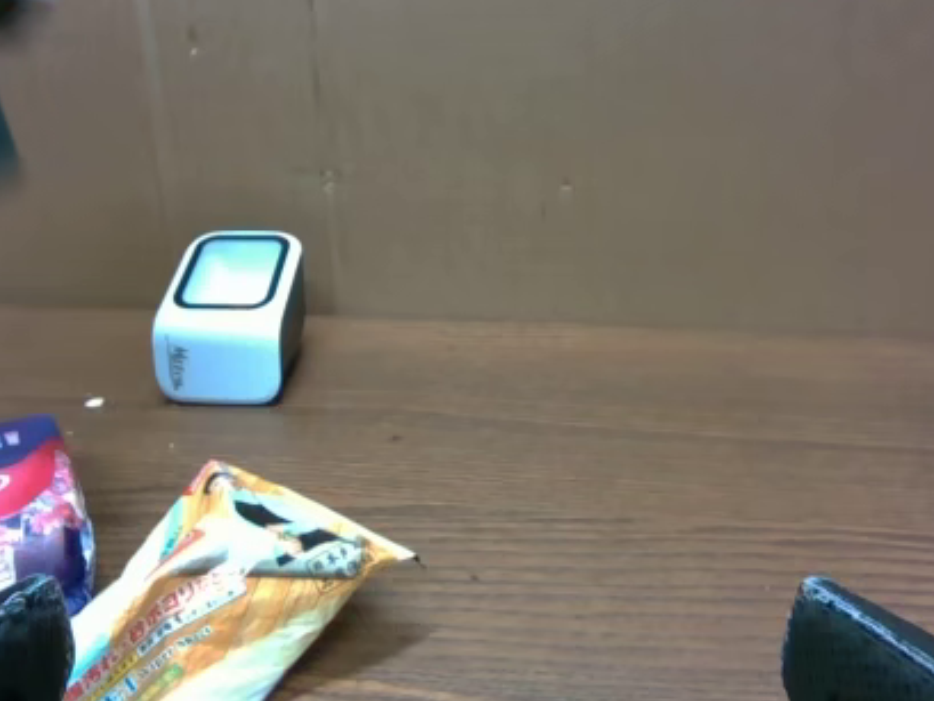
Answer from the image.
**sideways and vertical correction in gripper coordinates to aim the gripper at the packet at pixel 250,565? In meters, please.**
The in-plane displacement from the gripper axis to the packet at pixel 250,565 amounts to 0.068 m left and 0.124 m down.

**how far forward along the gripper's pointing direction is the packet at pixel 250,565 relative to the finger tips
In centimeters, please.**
15.2 cm along the approach axis.

